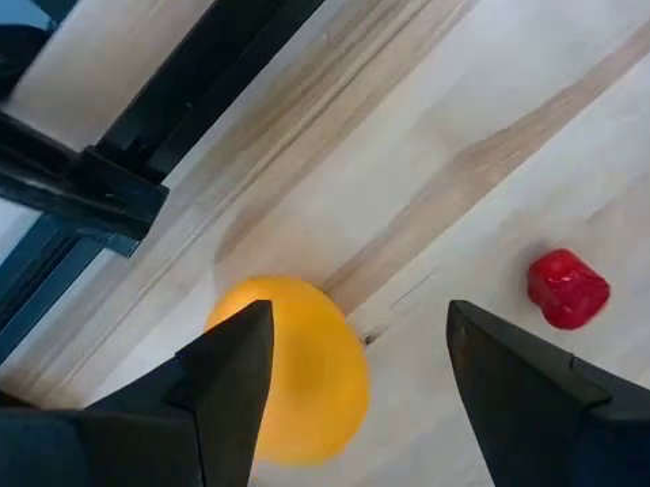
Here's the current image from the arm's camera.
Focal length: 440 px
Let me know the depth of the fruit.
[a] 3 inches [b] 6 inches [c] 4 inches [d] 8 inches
[b]
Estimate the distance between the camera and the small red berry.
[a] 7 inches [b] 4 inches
[a]
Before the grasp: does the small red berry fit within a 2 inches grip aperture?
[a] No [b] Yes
[b]
